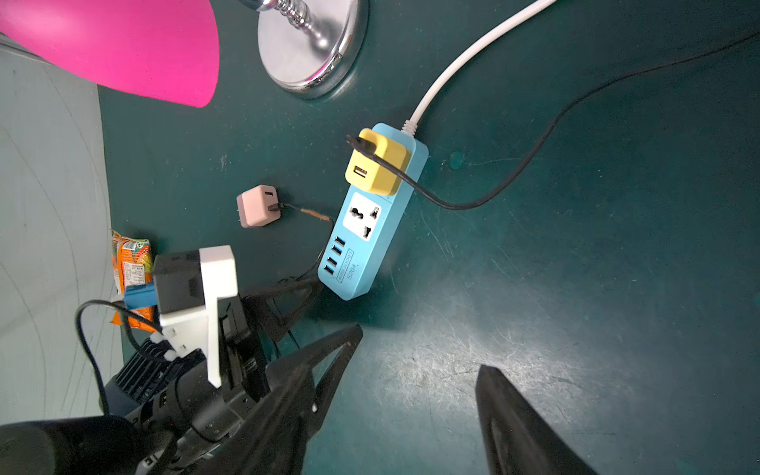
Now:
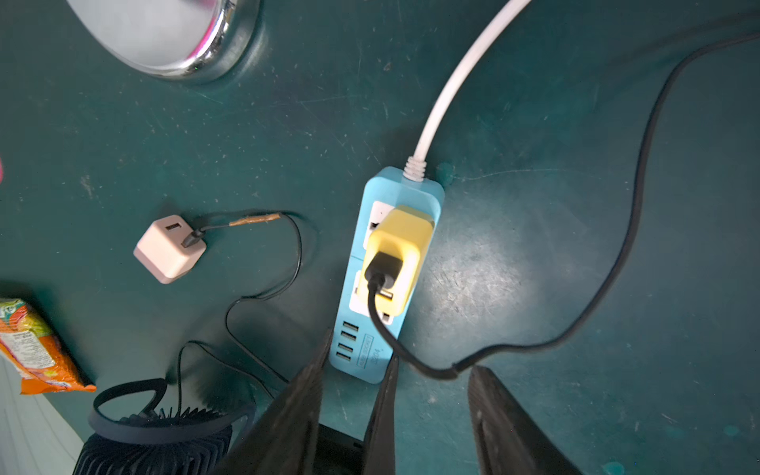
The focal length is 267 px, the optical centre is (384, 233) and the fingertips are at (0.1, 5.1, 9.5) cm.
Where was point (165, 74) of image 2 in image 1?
[292, 88]
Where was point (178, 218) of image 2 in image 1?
[273, 189]
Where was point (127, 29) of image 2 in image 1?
[284, 63]
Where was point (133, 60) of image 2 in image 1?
[279, 79]
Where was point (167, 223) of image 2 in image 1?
[266, 189]
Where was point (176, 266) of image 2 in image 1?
[256, 219]
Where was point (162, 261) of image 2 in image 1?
[250, 212]
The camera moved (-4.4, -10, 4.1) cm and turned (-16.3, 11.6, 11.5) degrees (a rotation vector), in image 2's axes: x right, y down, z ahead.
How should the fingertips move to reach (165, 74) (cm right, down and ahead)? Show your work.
In image 1: (292, 88)
Lens distortion: small, but non-square pixels can throw off triangulation
Depth ≈ 18.3 cm
Right of the camera ≈ -15.2 cm
Down from the camera ≈ -10.2 cm
From the fingertips = (right, down, depth) − fingertips = (-15.2, -10.2, 18.3) − (0.1, 5.1, 9.5) = (-15.3, -15.3, 8.8) cm
If I closed now, would that point be between the fingertips? no
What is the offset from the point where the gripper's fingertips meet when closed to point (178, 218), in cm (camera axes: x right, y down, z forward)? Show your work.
In image 1: (273, 189)
Lens distortion: small
Without the rotation = (273, 189) rotated by (16.3, -11.6, -11.5) degrees = (172, 129)
Shift in y = 129 − 218 = -89 px
Pixels from centre = 129 − 233 = -104 px
Depth = (focal length × move down − pixels from centre × move ahead) / shift = (267 × (-10) − (-104) × 4.1) / (-89) = (-2670 − (-426.4)) / (-89) = -2243.6 / (-89) = 25.2 cm
Right of the camera ≈ -19.6 cm
Down from the camera ≈ -1.3 cm
From the fingertips = (right, down, depth) − fingertips = (-19.6, -1.3, 25.2) − (0.1, 5.1, 9.5) = (-19.7, -6.4, 15.7) cm
If I closed now, would that point be between the fingertips? no
